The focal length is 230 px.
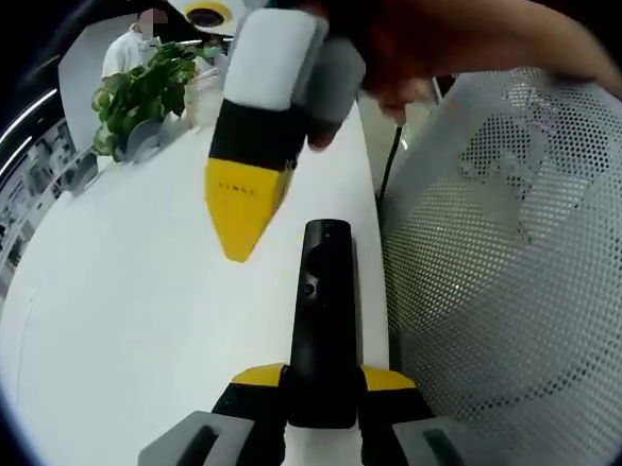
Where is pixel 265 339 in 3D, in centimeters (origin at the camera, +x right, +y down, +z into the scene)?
(-3.0, 6.7, 13.0)

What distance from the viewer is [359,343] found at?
0.404 feet

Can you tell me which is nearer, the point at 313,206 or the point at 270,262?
the point at 270,262

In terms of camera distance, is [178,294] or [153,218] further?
[153,218]

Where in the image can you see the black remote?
(321,299)

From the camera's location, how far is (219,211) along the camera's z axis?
7.5 cm

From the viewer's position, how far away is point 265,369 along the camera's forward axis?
8.7 cm

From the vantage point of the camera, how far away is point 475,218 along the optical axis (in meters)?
0.114

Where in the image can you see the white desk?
[132, 299]

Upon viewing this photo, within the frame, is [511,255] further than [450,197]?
No

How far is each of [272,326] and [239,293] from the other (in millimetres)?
37

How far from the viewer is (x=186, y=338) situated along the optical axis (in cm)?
12.9

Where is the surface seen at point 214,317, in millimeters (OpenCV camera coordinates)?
(-70, 59, 141)

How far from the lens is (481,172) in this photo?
0.113 m

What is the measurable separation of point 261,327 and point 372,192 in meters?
0.171

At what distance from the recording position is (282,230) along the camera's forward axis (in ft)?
0.643

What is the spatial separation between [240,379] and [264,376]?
11 mm

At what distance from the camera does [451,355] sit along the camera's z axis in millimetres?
101

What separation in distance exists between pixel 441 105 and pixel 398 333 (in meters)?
0.191
